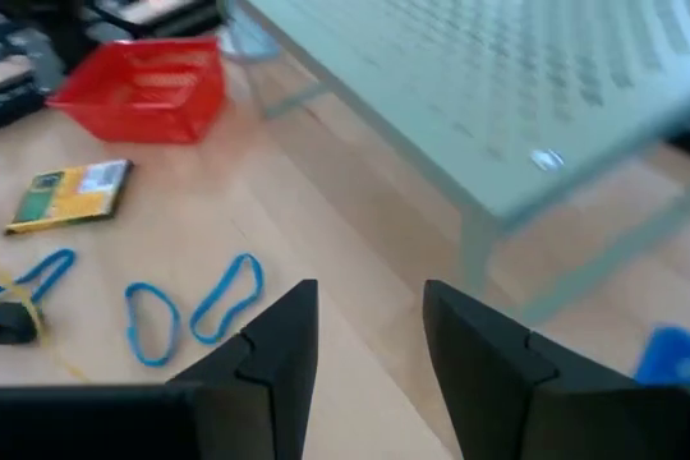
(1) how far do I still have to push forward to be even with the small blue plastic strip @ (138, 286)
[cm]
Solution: Around 18.9cm to go.
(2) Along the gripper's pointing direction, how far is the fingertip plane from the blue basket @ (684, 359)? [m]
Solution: The blue basket @ (684, 359) is 0.059m ahead.
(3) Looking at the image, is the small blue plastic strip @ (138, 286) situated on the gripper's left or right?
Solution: Left, that's it.
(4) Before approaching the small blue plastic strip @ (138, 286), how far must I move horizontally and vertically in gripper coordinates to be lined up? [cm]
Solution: It's 16.5cm to the left and 9.9cm down in the gripper's frame.
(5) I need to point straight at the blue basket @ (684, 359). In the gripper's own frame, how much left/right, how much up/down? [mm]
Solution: Aligning the claw with the blue basket @ (684, 359) in the end effector's frame takes 148mm to the right and 66mm down.
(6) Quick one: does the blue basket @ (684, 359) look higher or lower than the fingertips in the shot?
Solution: In the shot, the blue basket @ (684, 359) appears lower than the fingertips.
